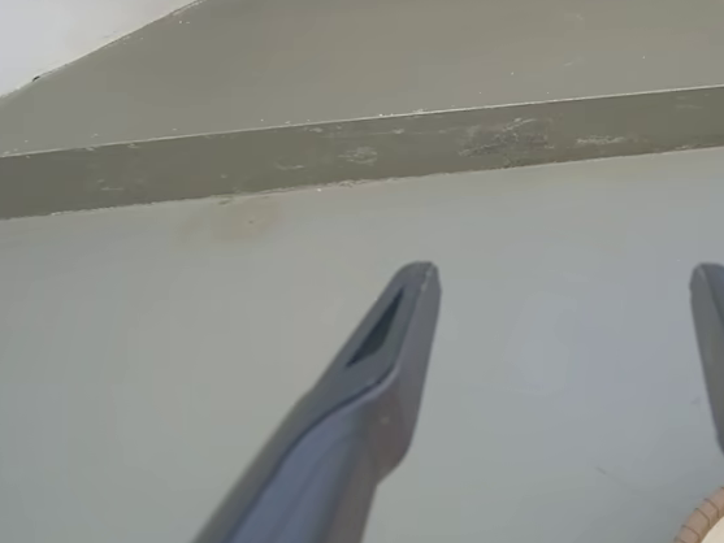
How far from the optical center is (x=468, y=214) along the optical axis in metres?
0.578

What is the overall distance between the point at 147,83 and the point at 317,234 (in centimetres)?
23.3

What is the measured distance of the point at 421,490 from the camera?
449 mm

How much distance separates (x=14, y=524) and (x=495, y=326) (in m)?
0.371

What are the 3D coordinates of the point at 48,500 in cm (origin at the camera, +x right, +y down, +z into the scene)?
(-21.9, 16.5, 52.9)

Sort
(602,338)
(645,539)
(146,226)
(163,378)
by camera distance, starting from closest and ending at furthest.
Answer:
(645,539) < (602,338) < (163,378) < (146,226)

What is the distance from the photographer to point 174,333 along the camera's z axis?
0.590 m

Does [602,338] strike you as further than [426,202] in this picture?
No

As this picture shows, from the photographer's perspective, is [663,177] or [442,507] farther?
[663,177]

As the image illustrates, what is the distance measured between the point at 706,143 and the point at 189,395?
0.501m

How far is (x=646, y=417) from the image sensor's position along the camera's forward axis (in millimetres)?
426

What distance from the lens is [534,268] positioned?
1.721 ft

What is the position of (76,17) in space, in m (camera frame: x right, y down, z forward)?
(-0.279, -0.255, 0.710)

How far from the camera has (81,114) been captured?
67.3 cm

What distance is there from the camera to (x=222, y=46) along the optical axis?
0.696 meters

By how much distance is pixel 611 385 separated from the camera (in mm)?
447

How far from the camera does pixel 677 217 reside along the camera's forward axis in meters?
0.512

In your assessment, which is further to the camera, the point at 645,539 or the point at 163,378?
the point at 163,378

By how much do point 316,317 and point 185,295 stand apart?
125mm

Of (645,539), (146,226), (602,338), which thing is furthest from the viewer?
(146,226)

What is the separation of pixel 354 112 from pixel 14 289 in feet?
1.144

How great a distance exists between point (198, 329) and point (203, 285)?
0.046m

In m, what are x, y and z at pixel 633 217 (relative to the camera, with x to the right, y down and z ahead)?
(0.237, -0.048, 0.525)
